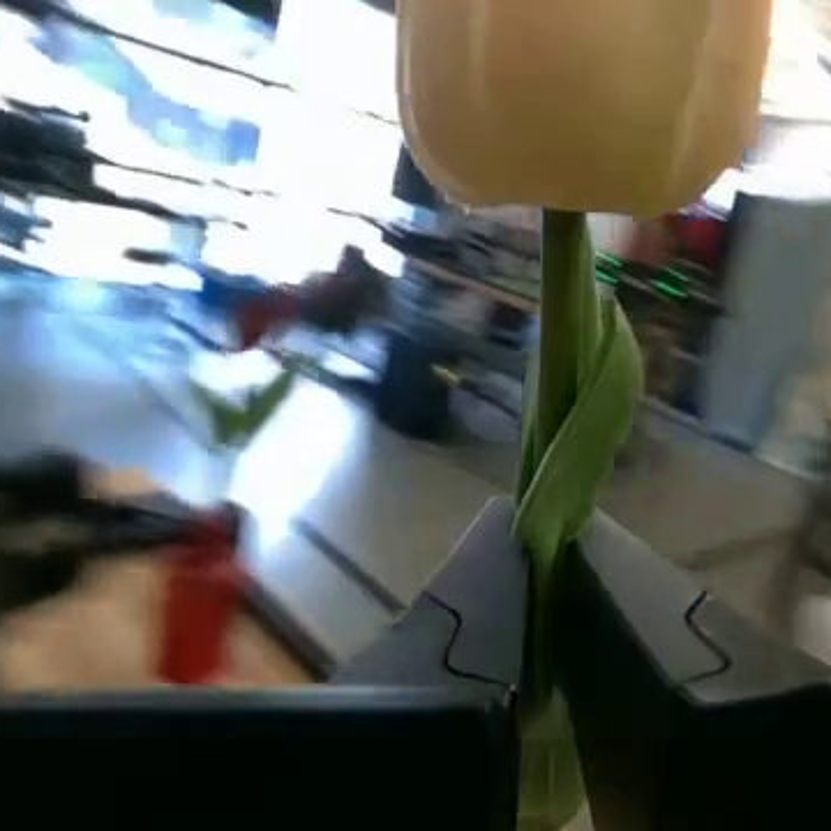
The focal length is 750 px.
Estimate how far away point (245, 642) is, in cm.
60.6
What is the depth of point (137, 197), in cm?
429.8
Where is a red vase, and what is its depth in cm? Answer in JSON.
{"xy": [204, 575], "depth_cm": 53.2}
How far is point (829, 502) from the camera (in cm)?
262.0
